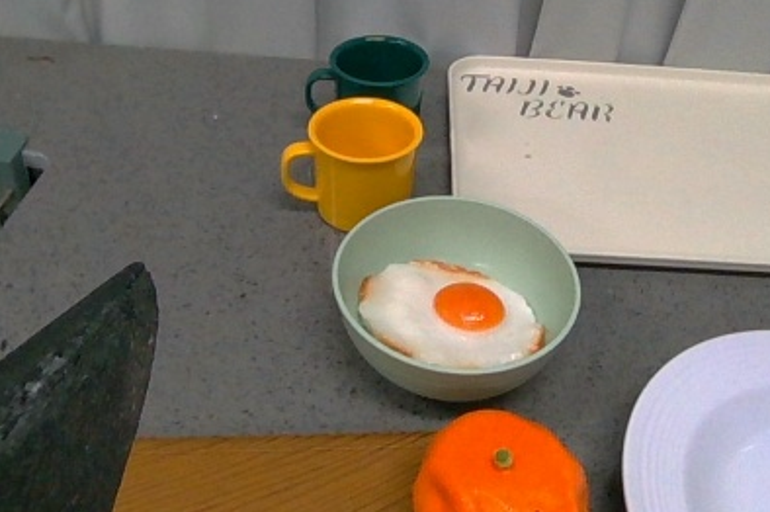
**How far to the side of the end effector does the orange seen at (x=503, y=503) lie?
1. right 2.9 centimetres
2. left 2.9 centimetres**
1

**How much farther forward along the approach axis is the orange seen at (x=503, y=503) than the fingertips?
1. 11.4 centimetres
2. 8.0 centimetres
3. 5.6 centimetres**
1

